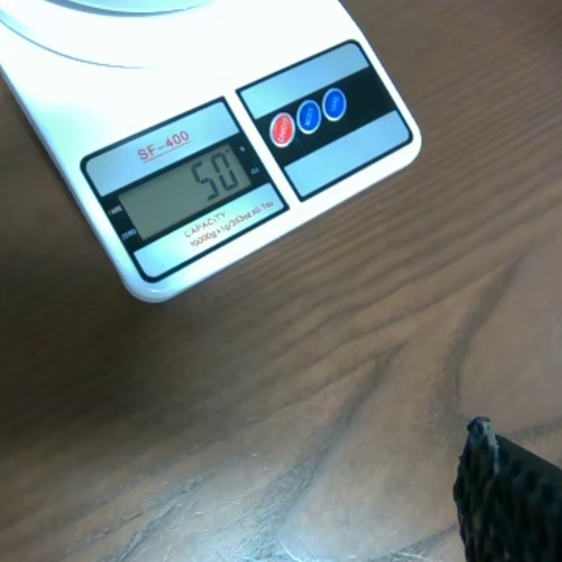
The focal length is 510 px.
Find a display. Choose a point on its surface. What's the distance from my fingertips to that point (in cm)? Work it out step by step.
Where the fingertips would meet: pixel (214, 461), depth ≈ 9.5 cm
Display: pixel (209, 178), depth ≈ 20.4 cm
Ahead = object depth − fingertip depth = 20.4 − 9.5 = 10.9 cm
Right of the fingertips ≈ -0.3 cm
Down from the fingertips ≈ -7.5 cm
Total distance = √(ahead² + right² + down²) = √(10.9² + (-0.3)² + (-7.5)²) = 13.2 cm
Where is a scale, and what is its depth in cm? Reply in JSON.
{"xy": [217, 111], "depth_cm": 21.0}
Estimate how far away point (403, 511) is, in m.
0.197
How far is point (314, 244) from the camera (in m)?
0.222
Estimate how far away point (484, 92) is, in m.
0.263
